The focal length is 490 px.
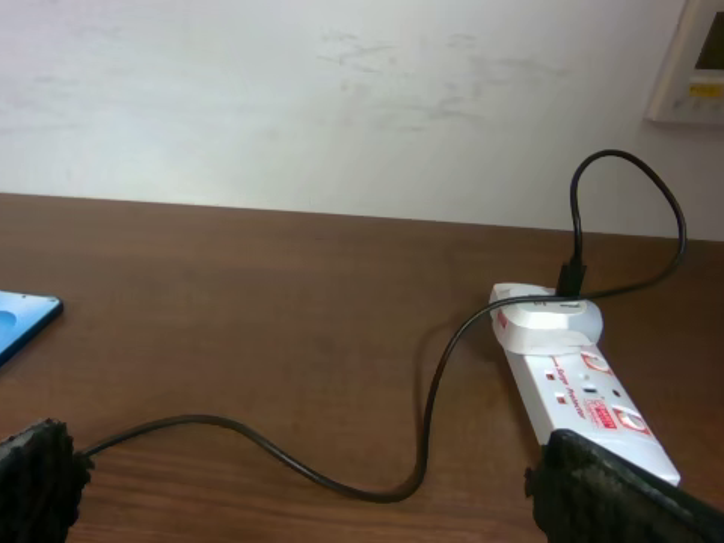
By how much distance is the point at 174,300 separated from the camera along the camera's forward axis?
427 mm

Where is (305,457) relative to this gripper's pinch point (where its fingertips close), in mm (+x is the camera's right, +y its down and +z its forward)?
(-25, 79, 202)

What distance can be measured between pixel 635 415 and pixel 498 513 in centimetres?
11.7

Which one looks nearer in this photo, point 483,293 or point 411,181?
point 483,293

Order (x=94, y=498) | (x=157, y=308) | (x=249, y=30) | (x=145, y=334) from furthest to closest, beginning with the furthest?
1. (x=249, y=30)
2. (x=157, y=308)
3. (x=145, y=334)
4. (x=94, y=498)

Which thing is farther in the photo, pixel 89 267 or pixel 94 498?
pixel 89 267

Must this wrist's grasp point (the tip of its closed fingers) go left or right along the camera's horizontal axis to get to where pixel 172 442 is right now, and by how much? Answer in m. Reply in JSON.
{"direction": "left", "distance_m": 0.107}

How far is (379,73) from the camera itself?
546 mm

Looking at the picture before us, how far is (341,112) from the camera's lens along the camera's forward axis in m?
0.57

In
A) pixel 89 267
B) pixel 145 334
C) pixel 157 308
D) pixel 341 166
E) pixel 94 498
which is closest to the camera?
pixel 94 498

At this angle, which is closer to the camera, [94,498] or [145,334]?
[94,498]

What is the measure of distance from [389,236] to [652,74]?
0.33m

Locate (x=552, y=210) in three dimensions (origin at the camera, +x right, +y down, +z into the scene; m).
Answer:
(0.235, -0.076, 0.634)

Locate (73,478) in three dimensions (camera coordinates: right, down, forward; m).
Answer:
(-0.055, 0.040, 0.088)

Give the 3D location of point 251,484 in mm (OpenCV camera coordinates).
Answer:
(-64, 122, 275)

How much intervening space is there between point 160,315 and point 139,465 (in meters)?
0.15

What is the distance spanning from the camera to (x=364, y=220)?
2.030ft

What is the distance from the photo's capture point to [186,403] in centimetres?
32.2

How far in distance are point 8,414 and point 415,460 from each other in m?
0.26

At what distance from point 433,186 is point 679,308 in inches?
11.10

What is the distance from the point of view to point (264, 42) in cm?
52.6

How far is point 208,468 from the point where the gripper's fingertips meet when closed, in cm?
21.9

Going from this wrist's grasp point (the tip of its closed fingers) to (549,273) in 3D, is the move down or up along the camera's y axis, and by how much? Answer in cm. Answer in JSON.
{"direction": "up", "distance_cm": 3.2}

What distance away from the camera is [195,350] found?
1.214 ft

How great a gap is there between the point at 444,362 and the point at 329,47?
1.206 ft

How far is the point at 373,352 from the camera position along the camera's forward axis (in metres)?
0.39

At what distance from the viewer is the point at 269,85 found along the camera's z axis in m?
0.55
